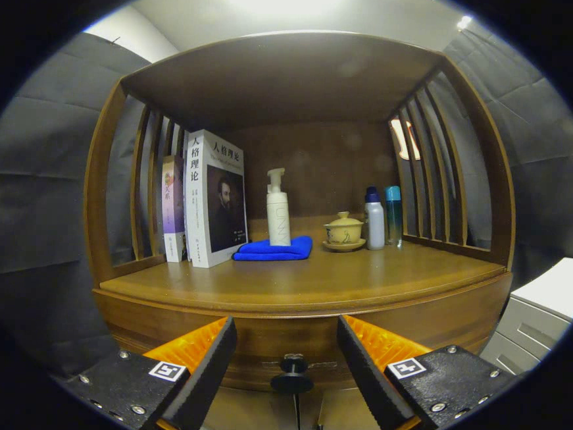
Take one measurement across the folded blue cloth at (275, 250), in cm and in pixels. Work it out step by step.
True span: about 14.7 cm
Edge pixels: (233, 255), (312, 246)
Apparent span = sqrt((312 - 233)^2 + (255 - 246)^2) = 80 px
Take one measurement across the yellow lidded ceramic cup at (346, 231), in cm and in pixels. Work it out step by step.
True span: about 6.8 cm
Edge pixels: (326, 231), (361, 231)
Apparent span = 361 - 326 = 35 px
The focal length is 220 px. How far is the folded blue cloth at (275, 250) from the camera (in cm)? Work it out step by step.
Distance = focal length * true span / apparent span = 220 * 14.7 / 80 = 40.4 cm
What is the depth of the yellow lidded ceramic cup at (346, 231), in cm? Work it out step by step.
Distance = focal length * true span / apparent span = 220 * 6.8 / 35 = 42.7 cm
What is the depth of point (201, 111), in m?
0.391
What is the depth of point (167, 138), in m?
0.383
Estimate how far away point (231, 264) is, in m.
0.358
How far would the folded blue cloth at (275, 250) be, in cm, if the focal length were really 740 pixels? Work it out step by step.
Distance = focal length * true span / apparent span = 740 * 14.7 / 80 = 136.0 cm
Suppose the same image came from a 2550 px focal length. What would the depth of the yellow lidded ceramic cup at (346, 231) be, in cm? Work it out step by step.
Distance = focal length * true span / apparent span = 2550 * 6.8 / 35 = 495.4 cm
